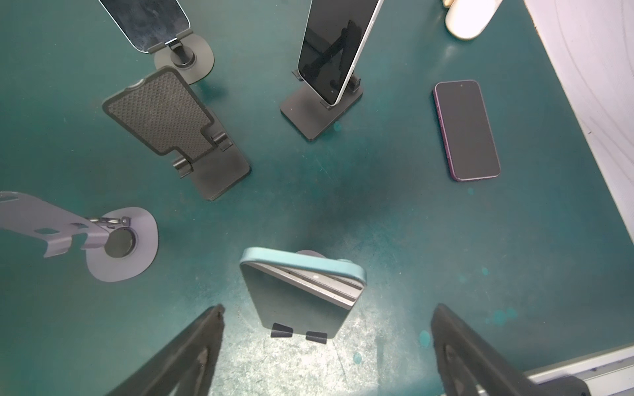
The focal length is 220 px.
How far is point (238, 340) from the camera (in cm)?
26.0
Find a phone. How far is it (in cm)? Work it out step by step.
Position in the image: (465, 128)
Opposite edges: (454, 81), (477, 179)
Size in pixels = √((477 - 454)² + (179 - 81)²) = 101 px
Physical size ≈ 14.9 cm
Distance from the camera = focal length · physical size / size in pixels = 220 · 14.9 / 101 = 32.5 cm
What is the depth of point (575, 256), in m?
0.304
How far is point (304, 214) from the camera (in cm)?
29.7
